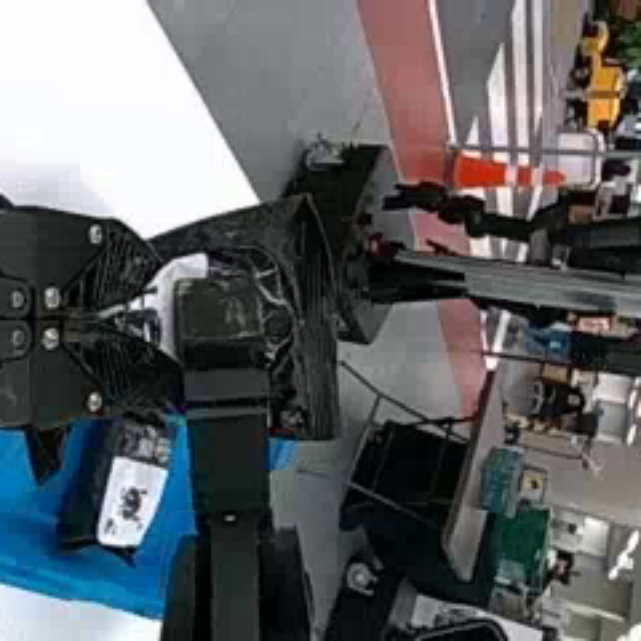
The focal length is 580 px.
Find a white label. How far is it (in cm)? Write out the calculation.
Pixel: (137, 479)
Edges: (120, 546), (140, 463)
Span in pixels = √((140 − 120)² + (546 − 463)²) = 85 px
True span ≈ 6.5 cm
Distance = focal length × true span ÷ span in pixels = 580 × 6.5 ÷ 85 = 44.4 cm
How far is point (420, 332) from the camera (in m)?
4.12
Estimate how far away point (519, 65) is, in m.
5.45
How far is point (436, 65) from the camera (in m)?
3.42
